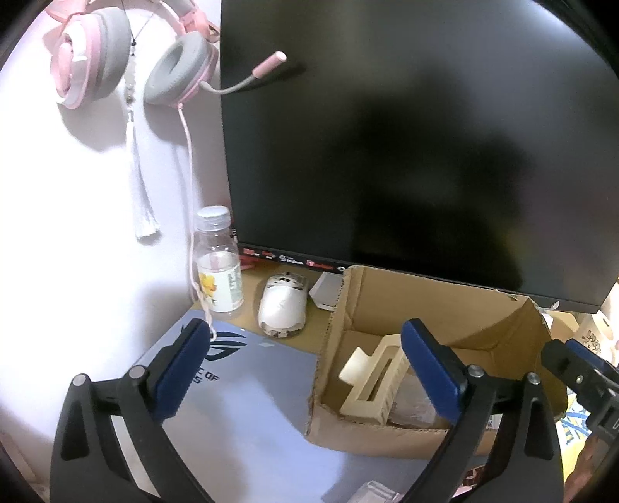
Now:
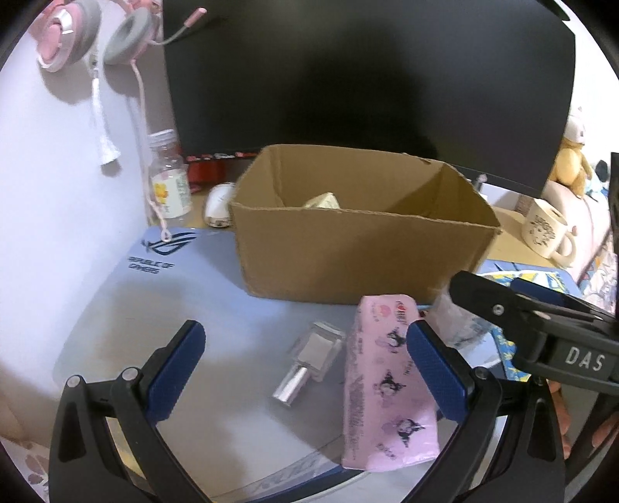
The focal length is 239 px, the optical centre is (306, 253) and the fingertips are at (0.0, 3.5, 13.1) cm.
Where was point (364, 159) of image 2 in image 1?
[446, 291]
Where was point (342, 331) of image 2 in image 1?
[396, 493]
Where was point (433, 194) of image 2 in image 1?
[507, 327]
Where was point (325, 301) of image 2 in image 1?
[385, 457]
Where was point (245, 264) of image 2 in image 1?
[313, 429]
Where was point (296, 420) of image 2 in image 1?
out of view
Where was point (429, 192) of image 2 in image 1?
[504, 326]
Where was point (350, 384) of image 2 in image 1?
out of view
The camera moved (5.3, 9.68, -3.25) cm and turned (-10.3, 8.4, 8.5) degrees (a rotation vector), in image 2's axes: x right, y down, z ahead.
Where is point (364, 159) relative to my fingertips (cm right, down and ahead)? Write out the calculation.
Match in image 1: (446, 291)
Lens distortion: too large to triangulate
Depth by eye: about 27.0 cm
Right of the camera: about 7.1 cm
Down from the camera: about -11.5 cm
Offset = (right, down, depth) - fingertips = (7.1, -11.5, 27.0) - (0.0, 3.5, 13.1) = (7.1, -15.0, 13.9) cm
Between the fingers? no
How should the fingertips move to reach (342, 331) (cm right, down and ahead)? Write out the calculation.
Match in image 1: (396, 493)
Lens distortion: too large to triangulate
Depth by eye: about 19.2 cm
Right of the camera: about 3.0 cm
Down from the camera: about 6.5 cm
Offset = (right, down, depth) - fingertips = (3.0, 6.5, 19.2) - (0.0, 3.5, 13.1) = (3.0, 3.0, 6.1) cm
Between the fingers? no
